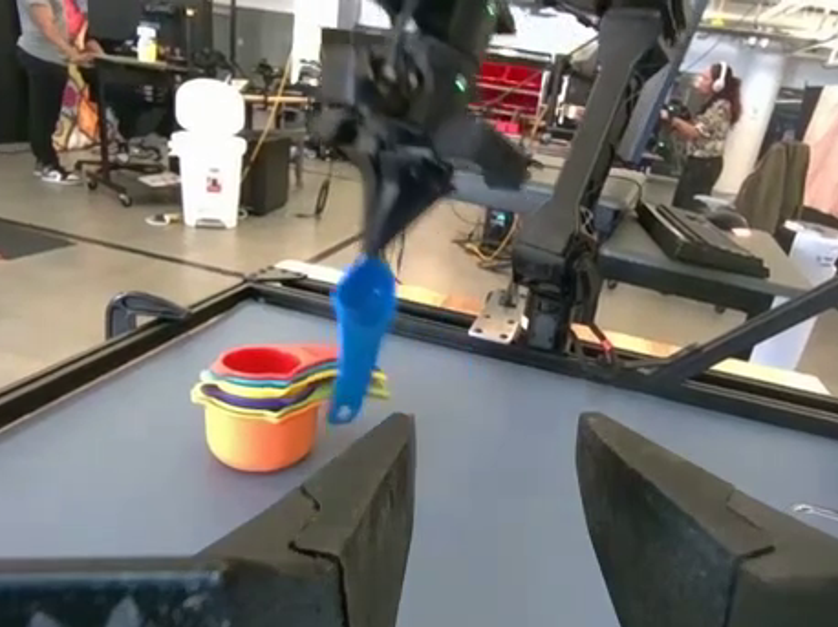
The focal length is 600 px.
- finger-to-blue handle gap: 0.332 m.
